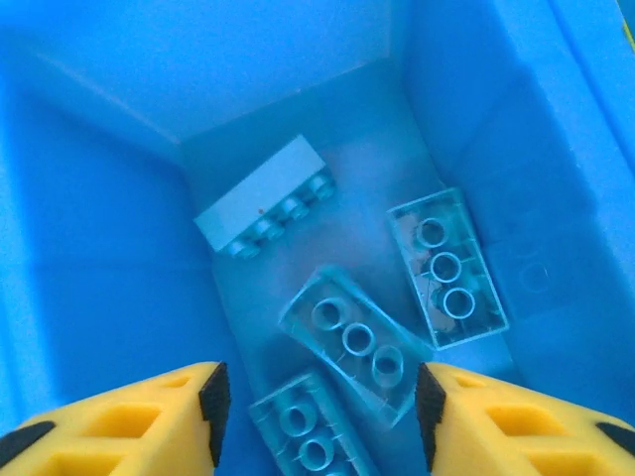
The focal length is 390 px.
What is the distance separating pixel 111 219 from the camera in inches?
5.46

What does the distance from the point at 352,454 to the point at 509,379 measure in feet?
0.263

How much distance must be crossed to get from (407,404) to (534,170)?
0.120 meters

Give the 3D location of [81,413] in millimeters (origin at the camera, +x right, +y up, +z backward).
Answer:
(-41, -31, -66)

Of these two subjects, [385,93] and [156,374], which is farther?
[385,93]

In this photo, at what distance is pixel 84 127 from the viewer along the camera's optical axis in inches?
5.58

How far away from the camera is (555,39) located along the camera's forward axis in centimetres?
8.6

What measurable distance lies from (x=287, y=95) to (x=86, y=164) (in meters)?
0.108

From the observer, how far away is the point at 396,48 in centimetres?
18.3

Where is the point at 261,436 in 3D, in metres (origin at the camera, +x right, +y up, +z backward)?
(-0.029, -0.098, -0.186)

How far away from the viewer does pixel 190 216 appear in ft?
0.657

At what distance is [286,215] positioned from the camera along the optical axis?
0.194m

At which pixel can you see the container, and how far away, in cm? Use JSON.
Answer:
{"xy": [99, 248], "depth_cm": 12.8}

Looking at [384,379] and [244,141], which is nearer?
[384,379]

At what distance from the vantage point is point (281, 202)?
0.176 meters

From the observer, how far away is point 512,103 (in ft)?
0.326

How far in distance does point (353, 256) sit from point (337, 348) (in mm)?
46
